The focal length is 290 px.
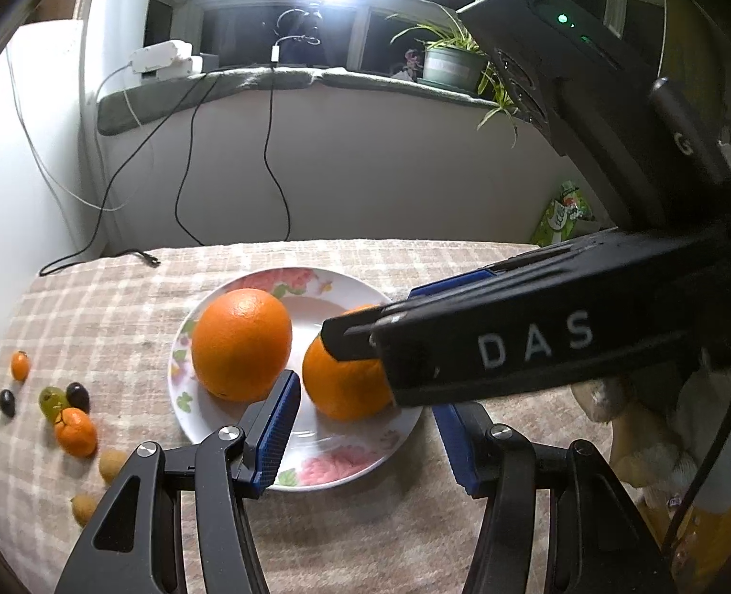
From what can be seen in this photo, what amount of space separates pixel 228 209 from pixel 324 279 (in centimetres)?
40.1

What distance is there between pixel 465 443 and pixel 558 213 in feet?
2.938

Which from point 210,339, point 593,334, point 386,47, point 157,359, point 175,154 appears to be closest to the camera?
point 593,334

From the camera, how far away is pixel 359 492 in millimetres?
153

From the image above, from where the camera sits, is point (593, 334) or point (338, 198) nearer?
point (593, 334)

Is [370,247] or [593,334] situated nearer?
[593,334]

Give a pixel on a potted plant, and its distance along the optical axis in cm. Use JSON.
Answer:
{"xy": [450, 66], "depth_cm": 47.0}

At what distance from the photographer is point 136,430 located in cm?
14.7

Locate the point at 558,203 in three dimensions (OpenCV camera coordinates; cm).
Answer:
(57.6, -28.2, 71.3)

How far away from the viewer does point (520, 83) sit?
7.1 centimetres

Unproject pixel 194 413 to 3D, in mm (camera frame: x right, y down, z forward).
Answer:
(-104, 70, 147)

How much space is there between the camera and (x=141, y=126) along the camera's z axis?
13.49 inches

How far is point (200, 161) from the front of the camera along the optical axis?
17.24 inches

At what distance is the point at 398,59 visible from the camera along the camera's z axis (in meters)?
0.930

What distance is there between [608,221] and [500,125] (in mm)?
706

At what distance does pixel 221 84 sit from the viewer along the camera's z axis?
0.352 m

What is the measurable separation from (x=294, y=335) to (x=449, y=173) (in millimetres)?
550

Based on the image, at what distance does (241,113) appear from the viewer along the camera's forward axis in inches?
15.91
